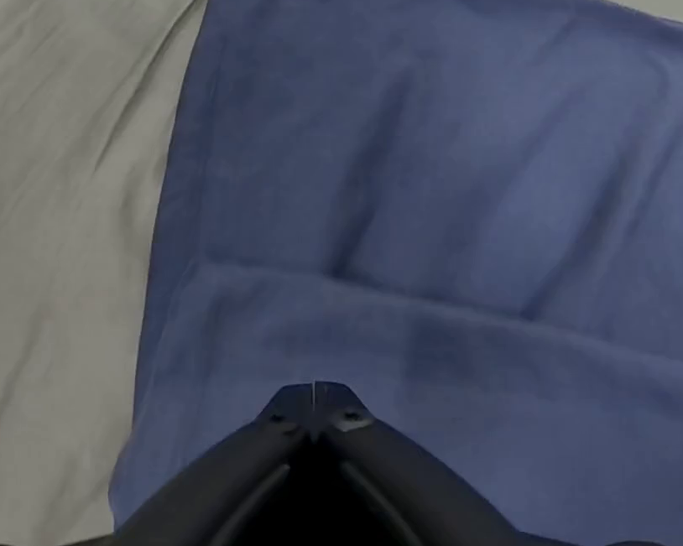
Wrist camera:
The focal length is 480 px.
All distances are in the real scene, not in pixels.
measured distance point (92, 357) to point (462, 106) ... 21.3 cm
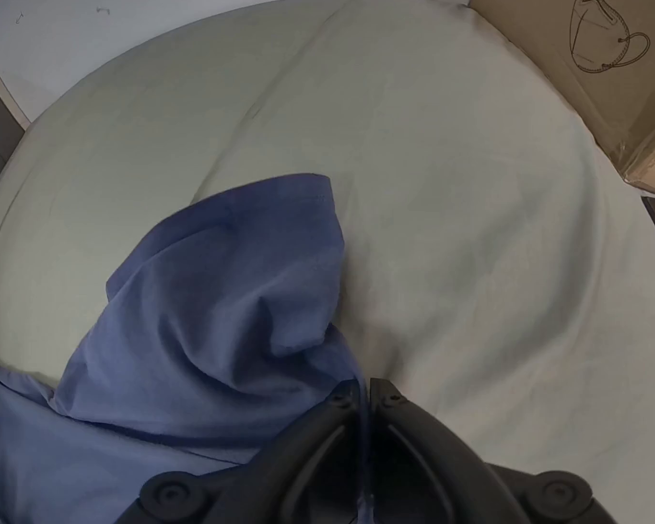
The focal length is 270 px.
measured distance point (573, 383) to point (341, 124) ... 22.9 cm
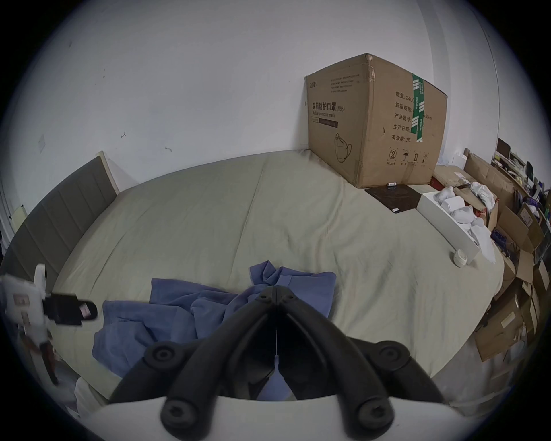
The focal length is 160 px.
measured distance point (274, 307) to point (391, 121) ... 64.9 cm
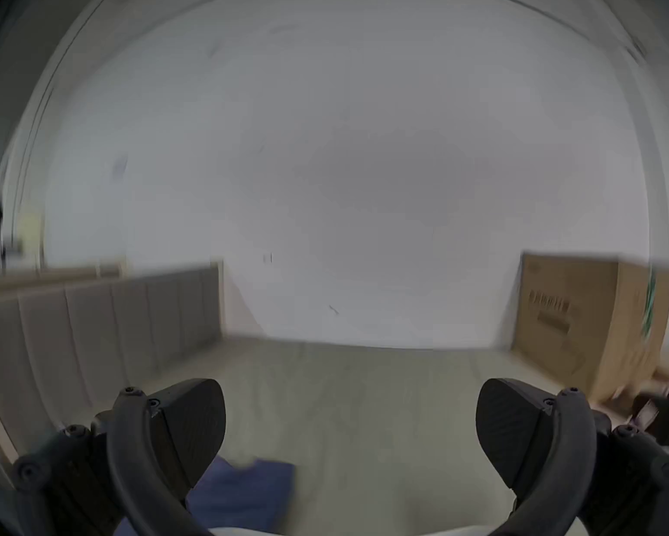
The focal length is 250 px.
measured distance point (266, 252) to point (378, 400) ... 83.5 cm
